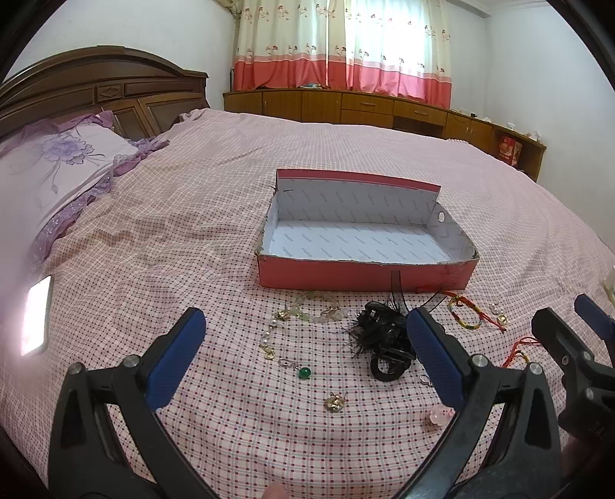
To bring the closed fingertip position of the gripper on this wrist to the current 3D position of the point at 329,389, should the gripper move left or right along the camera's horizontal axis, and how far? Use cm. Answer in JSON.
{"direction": "right", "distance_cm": 2.1}

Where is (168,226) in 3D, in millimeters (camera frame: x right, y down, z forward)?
(-213, -28, 329)

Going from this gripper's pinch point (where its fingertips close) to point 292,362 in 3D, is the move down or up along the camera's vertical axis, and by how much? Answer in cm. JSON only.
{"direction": "down", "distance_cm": 6.6}

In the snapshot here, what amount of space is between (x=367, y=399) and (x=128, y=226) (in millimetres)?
410

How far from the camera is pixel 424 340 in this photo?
0.273 feet

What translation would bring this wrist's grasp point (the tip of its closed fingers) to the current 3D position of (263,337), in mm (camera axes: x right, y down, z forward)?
(-36, 51, 74)

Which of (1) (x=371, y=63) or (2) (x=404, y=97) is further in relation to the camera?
(2) (x=404, y=97)

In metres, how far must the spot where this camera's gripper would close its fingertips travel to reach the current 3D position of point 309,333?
0.092

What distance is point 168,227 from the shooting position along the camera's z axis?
12.96 inches

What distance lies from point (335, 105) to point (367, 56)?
0.790m

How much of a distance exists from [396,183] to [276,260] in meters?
0.234

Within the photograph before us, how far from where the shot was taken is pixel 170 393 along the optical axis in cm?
6.2

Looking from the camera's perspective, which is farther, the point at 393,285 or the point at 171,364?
the point at 393,285

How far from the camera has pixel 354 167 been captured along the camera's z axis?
0.595 meters

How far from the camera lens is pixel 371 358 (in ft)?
0.596

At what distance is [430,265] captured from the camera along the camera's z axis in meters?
0.230

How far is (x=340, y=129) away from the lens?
3.441ft

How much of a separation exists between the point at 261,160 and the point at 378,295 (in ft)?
1.711

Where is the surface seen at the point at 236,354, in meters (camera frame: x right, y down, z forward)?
(-0.057, 0.094, 0.180)

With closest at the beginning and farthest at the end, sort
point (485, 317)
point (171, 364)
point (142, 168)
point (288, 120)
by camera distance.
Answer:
point (171, 364)
point (485, 317)
point (142, 168)
point (288, 120)

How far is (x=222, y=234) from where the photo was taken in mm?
339

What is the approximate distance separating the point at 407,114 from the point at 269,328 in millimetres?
2421

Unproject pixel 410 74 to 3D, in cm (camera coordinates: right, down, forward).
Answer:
(119.4, -190.2, 192.0)

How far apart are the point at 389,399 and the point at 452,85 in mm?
3088

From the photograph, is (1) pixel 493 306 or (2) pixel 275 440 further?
(1) pixel 493 306

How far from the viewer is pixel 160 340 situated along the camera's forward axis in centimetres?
7.2

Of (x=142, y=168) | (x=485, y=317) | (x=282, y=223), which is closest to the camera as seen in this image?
(x=485, y=317)
